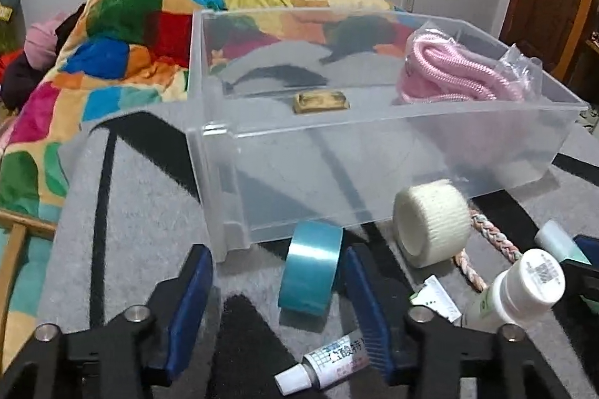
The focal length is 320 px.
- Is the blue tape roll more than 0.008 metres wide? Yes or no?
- Yes
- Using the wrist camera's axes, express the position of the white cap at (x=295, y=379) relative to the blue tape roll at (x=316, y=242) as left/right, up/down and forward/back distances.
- Left by 0.008 metres; down by 0.049 metres; back by 0.019 metres
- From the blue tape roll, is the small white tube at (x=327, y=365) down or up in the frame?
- Down
